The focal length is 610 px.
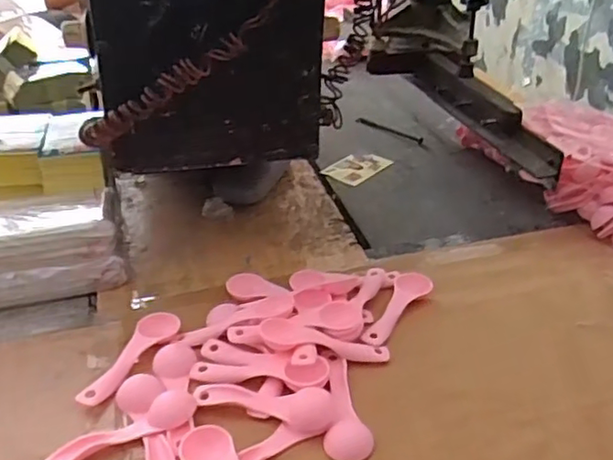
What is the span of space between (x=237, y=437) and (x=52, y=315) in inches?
9.43

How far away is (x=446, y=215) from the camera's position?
0.741 metres

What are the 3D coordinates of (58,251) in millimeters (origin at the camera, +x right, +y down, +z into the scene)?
(-231, 20, 582)

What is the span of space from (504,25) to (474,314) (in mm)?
1628

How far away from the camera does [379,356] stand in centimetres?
52.3

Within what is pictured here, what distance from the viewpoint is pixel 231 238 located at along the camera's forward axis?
69.8cm

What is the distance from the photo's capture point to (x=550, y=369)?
0.500 m

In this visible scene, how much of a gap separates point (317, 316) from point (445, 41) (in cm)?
49.5

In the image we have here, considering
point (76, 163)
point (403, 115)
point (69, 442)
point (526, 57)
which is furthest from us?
point (526, 57)

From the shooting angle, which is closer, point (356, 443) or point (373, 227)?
point (356, 443)

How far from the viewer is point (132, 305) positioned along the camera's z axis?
588 millimetres

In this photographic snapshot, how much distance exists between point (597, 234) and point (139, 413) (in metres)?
0.531

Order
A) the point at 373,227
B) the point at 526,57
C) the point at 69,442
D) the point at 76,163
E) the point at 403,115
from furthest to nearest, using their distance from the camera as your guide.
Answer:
the point at 526,57, the point at 403,115, the point at 373,227, the point at 76,163, the point at 69,442

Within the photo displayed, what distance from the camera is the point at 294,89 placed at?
23.22 inches

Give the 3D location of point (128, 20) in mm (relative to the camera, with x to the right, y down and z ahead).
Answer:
(-146, -173, 514)

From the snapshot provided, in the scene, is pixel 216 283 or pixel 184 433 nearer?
pixel 184 433

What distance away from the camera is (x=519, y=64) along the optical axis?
188.7 centimetres

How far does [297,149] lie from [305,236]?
4.56 inches

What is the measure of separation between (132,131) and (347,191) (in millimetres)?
314

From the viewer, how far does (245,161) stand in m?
0.611

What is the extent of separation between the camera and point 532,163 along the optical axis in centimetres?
69.9

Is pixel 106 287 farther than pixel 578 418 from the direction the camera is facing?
Yes

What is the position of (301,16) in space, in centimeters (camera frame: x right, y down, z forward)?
(-0.4, -19.2, 55.5)
